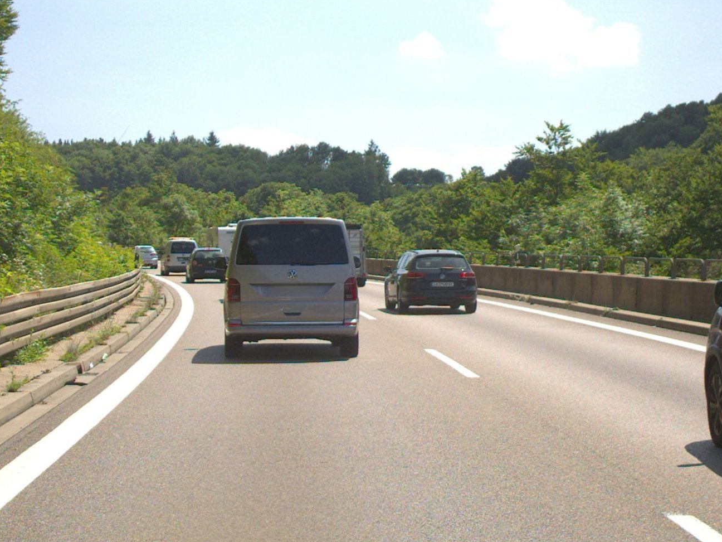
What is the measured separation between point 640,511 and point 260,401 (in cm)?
806

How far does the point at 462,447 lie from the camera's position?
14.7 metres

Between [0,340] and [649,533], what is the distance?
1090 centimetres

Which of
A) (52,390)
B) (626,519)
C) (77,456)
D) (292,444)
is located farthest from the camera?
(52,390)

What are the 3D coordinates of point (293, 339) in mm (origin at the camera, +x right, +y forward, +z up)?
(-909, 25619, -916)

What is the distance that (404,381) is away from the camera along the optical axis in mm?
21934

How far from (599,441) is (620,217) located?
59.2 meters

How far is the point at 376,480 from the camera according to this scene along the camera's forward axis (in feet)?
41.2

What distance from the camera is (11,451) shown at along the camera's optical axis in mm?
14299

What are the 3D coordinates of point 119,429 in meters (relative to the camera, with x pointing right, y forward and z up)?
(-2.03, 16.04, -1.33)

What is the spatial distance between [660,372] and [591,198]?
55.4 meters

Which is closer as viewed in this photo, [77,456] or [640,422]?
[77,456]

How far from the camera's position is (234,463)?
13.6 metres

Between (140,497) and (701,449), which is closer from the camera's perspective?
(140,497)

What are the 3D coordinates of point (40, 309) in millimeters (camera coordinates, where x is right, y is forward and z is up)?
(-3942, 23462, -475)

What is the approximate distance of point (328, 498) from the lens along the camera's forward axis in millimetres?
11719

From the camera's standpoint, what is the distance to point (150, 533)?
1023 centimetres

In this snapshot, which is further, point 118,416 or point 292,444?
point 118,416

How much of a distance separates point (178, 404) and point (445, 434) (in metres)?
3.83

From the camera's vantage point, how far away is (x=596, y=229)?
7822 cm

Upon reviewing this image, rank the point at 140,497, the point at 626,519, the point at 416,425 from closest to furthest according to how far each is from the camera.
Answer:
the point at 626,519
the point at 140,497
the point at 416,425

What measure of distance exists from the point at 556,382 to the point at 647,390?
4.60 feet

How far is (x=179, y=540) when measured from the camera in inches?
397
